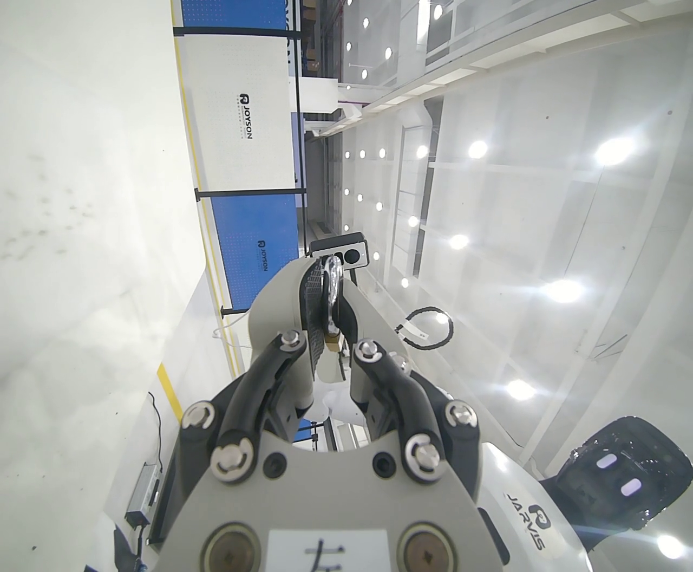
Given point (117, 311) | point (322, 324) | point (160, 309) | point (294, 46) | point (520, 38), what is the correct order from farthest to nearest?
point (520, 38), point (294, 46), point (160, 309), point (117, 311), point (322, 324)

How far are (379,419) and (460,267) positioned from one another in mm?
5272

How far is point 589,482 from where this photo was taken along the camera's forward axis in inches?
16.28

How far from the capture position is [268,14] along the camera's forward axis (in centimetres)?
212.7

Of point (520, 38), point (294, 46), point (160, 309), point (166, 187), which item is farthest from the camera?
point (520, 38)

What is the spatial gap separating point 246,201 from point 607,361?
186.00 inches

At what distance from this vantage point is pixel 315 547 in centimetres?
4.7

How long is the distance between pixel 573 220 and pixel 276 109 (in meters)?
3.79

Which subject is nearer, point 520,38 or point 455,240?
point 520,38

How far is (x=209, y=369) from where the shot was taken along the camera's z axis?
2721mm

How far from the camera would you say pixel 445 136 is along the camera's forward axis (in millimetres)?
4689

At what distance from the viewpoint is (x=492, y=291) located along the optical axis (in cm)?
428.5

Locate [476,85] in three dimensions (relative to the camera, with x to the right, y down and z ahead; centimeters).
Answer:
(225.4, -323.9, 398.1)

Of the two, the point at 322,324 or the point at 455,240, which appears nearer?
the point at 322,324

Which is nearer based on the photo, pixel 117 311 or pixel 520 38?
pixel 117 311

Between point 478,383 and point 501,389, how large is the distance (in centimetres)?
45.9

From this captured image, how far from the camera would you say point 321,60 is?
19.398ft

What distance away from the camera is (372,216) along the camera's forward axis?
7.18 metres

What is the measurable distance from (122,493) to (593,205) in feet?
16.12

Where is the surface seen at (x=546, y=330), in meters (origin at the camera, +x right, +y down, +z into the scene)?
(3.053, 0.642, 3.639)

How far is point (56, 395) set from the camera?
181 mm

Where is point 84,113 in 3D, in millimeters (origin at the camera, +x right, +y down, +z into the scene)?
(-234, -160, 217)

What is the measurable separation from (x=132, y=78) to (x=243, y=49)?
2.76 metres
